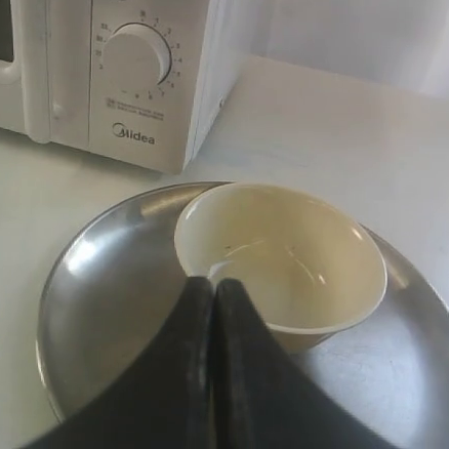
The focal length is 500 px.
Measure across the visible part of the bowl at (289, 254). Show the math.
Actual span ≈ 13.2 cm
Opposite edges: (200, 195), (365, 318)
Span in the image = √((365 - 200)² + (318 - 195)²) = 206 px
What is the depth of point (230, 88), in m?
0.591
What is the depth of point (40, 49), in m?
0.363
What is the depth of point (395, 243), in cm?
43.4
